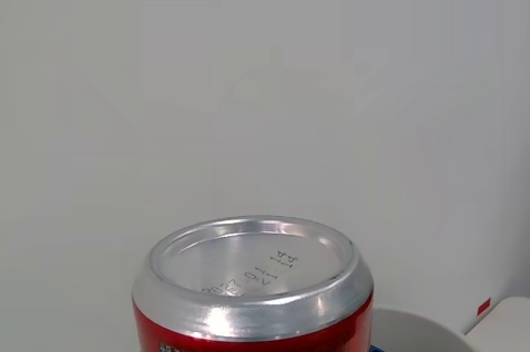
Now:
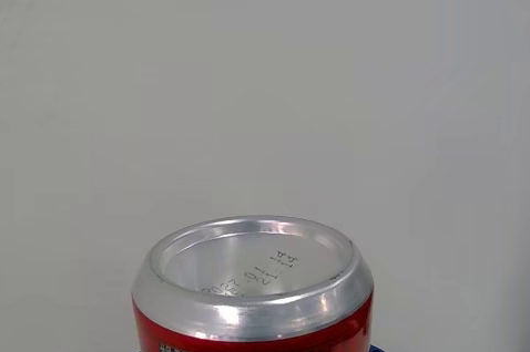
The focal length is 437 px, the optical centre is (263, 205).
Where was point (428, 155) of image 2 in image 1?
[413, 120]
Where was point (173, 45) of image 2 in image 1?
[228, 68]
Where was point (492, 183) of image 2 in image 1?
[472, 137]
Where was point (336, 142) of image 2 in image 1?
[339, 117]
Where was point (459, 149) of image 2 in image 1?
[440, 113]
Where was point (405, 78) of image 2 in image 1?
[390, 65]
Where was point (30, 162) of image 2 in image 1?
[153, 148]
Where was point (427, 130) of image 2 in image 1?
[411, 101]
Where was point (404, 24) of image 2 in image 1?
[387, 26]
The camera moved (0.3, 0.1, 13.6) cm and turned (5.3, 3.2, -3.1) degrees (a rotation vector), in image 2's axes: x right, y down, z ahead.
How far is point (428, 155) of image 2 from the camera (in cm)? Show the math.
Match in image 1: (413, 120)
Lens distortion: small
With the camera's turn undone = (413, 120) rotated by (-5.3, -3.2, 3.1) degrees = (388, 170)
Parallax in x = 388 − 428 = -40 px
Pixels from centre = 388 − 263 = 125 px
Depth = (focal length × move right − pixels from centre × move ahead) / parallax = (437 × 0.3 − 125 × 13.6) / (-40) = (131.1 − 1700) / (-40) = -1568.9 / (-40) = 39.2 cm
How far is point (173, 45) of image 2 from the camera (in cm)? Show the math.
Match in image 1: (228, 68)
Lens distortion: small
With the camera's turn undone = (228, 68) rotated by (-5.3, -3.2, 3.1) degrees = (211, 108)
Parallax in y = 108 − 45 = 63 px
Pixels from centre = 108 − 205 = -97 px
Depth = (focal length × move down − pixels from centre × move ahead) / parallax = (437 × 0.1 − (-97) × 13.6) / 63 = (43.7 − (-1319.2)) / 63 = 1362.9 / 63 = 21.6 cm
